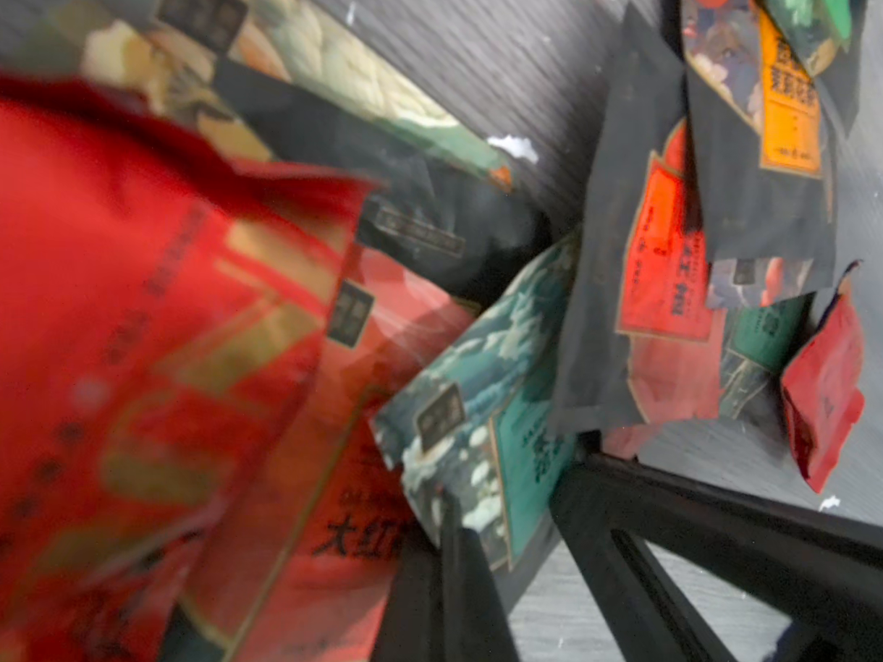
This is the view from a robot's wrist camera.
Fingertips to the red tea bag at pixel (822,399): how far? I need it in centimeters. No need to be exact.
That's about 20 cm.
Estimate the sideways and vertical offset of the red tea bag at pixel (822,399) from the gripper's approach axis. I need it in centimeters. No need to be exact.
Aligning the claw with the red tea bag at pixel (822,399) in the gripper's own frame takes 17 cm to the right and 4 cm down.
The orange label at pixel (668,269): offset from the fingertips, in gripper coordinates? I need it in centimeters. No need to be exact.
Shift 6 cm to the right, 4 cm up and 4 cm forward.
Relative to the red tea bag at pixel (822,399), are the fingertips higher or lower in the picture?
In the picture, the fingertips appear lower than the red tea bag at pixel (822,399).
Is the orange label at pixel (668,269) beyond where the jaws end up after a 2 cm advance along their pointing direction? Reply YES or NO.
YES
